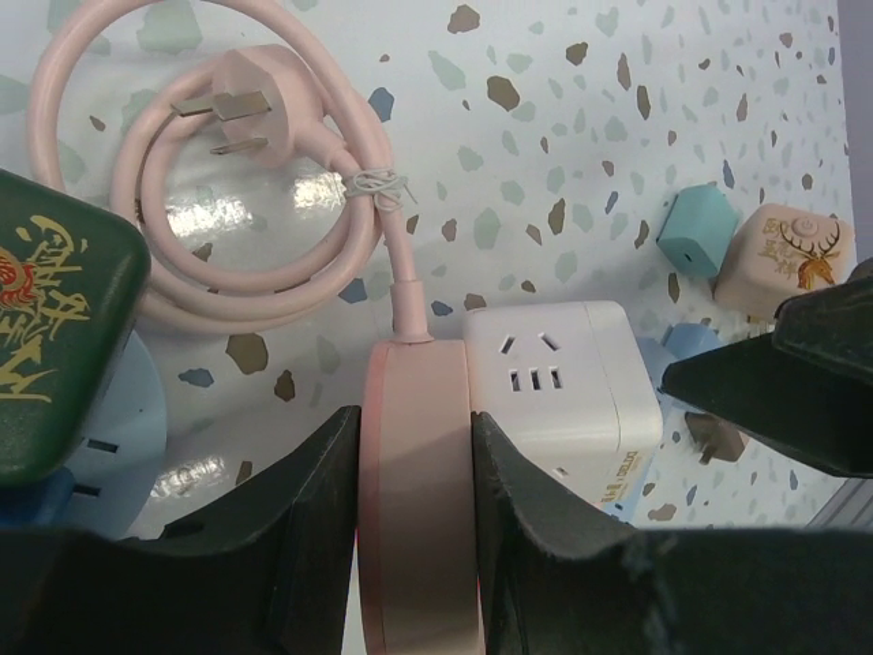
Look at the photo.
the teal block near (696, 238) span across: 45mm
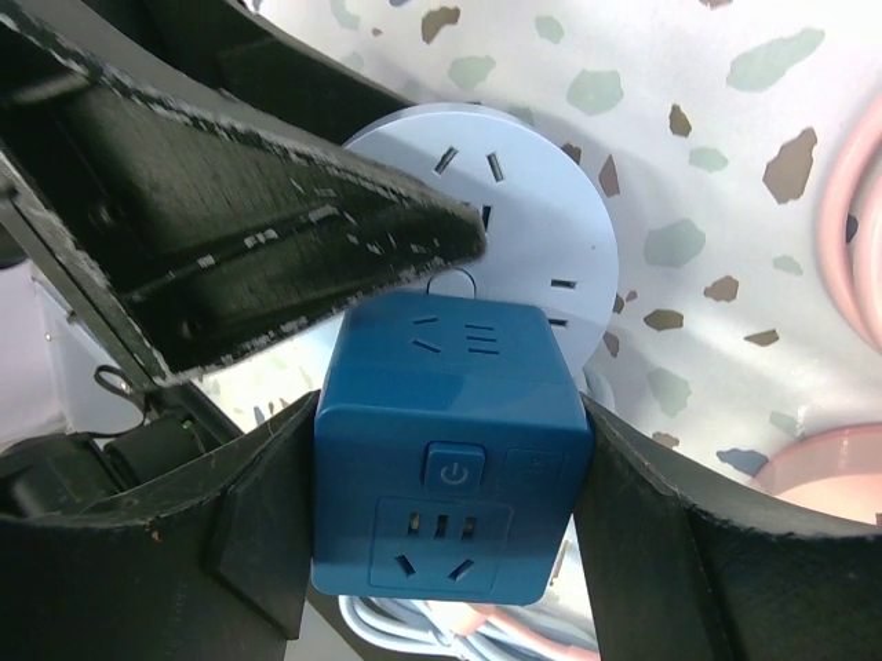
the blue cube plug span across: 58mm
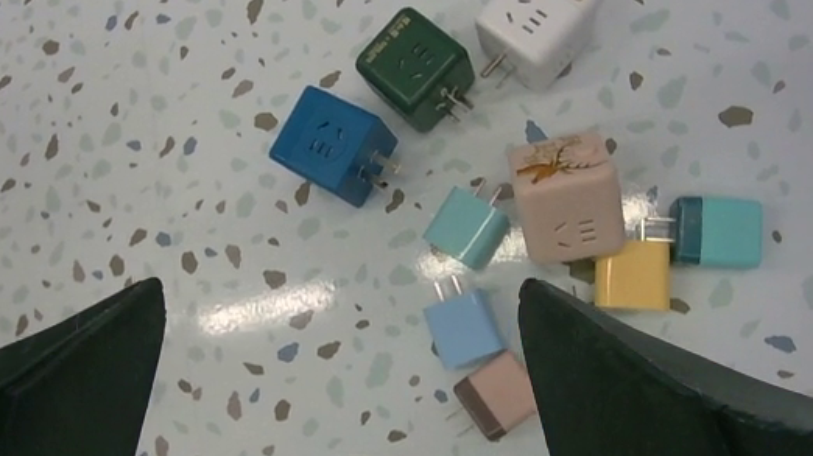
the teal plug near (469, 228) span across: 44mm
